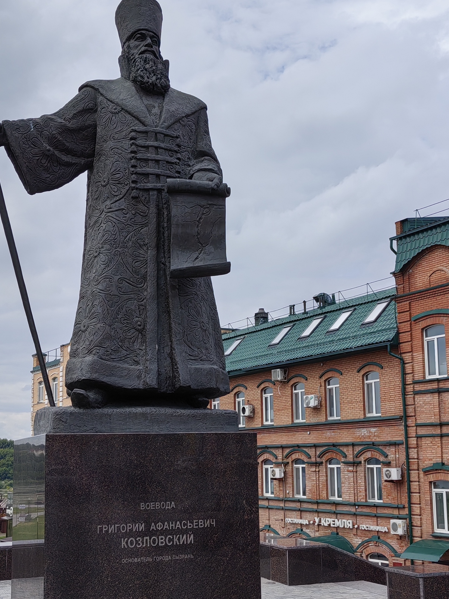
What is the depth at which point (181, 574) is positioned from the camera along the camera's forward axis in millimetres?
5214

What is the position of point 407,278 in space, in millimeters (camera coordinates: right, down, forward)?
(5700, -640, 22529)

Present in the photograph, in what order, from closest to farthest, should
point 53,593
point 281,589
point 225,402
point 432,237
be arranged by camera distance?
point 53,593 → point 281,589 → point 432,237 → point 225,402

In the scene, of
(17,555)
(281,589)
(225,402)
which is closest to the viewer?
(17,555)

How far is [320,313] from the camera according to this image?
27.9 meters

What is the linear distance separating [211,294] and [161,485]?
187cm

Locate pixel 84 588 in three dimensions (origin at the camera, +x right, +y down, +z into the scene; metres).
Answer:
(-0.97, 2.00, 4.91)

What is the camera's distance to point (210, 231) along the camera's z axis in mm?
5864

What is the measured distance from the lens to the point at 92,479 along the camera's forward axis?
16.7ft

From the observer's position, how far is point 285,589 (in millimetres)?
10422

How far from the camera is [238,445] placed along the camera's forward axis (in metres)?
5.61

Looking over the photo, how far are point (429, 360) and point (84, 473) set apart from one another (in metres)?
18.2

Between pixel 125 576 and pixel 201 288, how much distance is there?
2457 mm

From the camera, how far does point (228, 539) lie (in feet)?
17.8

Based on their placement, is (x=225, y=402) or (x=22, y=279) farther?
(x=225, y=402)

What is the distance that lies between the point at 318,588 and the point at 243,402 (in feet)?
62.1

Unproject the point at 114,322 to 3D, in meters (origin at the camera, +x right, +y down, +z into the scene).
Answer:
(-0.88, 0.19, 5.81)

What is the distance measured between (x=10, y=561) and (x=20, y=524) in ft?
20.2

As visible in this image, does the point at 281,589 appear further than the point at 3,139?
Yes

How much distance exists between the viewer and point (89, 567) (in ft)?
16.2

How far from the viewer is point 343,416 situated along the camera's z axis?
80.5 feet

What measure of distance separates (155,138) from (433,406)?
17.1 metres

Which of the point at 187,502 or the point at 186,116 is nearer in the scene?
the point at 187,502
